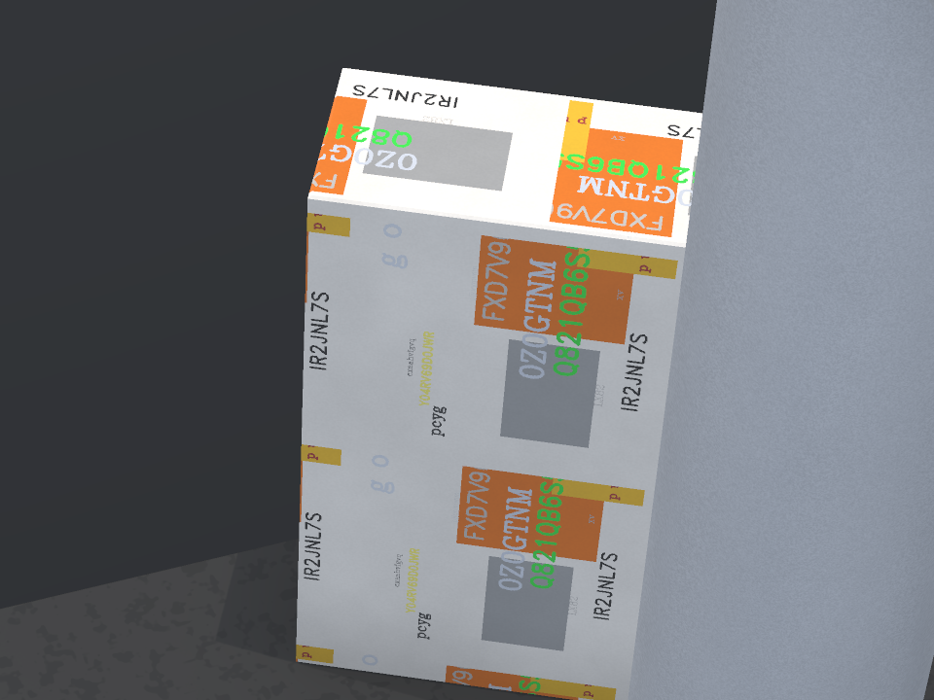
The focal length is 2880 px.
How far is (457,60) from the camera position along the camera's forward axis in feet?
4.310

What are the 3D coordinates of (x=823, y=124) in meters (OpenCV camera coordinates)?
(0.064, -0.040, 0.516)

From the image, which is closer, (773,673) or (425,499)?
(773,673)

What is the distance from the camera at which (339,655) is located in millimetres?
924

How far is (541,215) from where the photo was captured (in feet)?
2.605

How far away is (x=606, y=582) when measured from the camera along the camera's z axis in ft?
2.902

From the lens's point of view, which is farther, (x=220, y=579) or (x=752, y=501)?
(x=220, y=579)

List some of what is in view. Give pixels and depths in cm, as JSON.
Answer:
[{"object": "box", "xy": [486, 380], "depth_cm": 83.3}]

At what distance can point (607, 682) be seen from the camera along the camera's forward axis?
0.916 m

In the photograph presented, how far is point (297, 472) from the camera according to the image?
1.461 meters

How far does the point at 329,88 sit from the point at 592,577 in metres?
0.465

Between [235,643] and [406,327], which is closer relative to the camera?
[406,327]

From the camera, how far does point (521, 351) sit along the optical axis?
2.701ft

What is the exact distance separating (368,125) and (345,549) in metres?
0.145

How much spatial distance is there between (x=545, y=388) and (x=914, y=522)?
25.8 centimetres

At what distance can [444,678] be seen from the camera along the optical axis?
0.925 m

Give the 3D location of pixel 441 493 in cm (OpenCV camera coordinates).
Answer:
(-0.8, 4.3, 86.7)

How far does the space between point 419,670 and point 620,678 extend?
0.065m
